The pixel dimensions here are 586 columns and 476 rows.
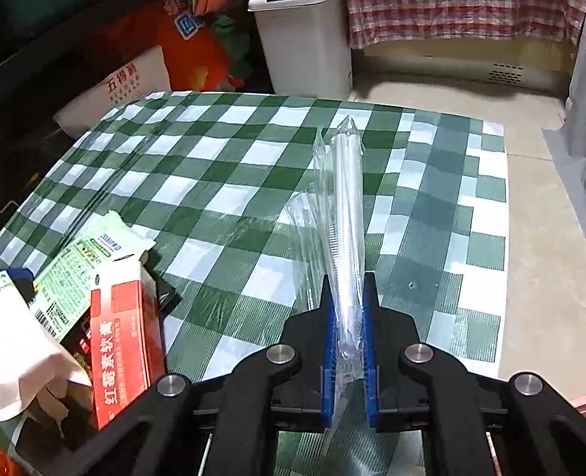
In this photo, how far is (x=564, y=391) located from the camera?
1.161 feet

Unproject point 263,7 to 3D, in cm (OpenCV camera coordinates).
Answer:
(-8.3, -50.3, 66.2)

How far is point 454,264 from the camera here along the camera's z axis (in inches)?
7.32

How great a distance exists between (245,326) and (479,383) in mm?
140

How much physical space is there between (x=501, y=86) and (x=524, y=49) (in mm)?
156

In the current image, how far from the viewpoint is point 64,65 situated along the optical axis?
437mm

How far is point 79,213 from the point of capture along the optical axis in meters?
0.292

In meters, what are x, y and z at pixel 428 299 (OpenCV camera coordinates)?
(0.070, 0.034, 0.176)

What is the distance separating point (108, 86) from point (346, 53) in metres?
0.618

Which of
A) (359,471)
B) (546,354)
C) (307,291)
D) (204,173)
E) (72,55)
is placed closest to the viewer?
(359,471)

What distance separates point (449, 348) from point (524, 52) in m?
0.963

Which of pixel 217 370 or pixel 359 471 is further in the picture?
pixel 217 370

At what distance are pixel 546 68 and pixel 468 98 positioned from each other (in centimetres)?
26.3

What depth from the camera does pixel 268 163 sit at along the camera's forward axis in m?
0.281

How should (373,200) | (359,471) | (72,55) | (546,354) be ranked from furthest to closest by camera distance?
(72,55) > (546,354) > (373,200) > (359,471)

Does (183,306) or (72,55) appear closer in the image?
(183,306)

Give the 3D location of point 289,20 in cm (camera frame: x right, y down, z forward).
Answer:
(-2.3, -47.4, 67.4)

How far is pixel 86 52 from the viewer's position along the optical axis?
46.3 centimetres

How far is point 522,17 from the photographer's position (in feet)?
2.008

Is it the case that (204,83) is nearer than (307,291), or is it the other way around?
(307,291)

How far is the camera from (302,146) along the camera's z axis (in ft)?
0.946

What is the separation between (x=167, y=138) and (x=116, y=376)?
0.262 m

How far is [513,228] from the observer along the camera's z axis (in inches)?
21.74
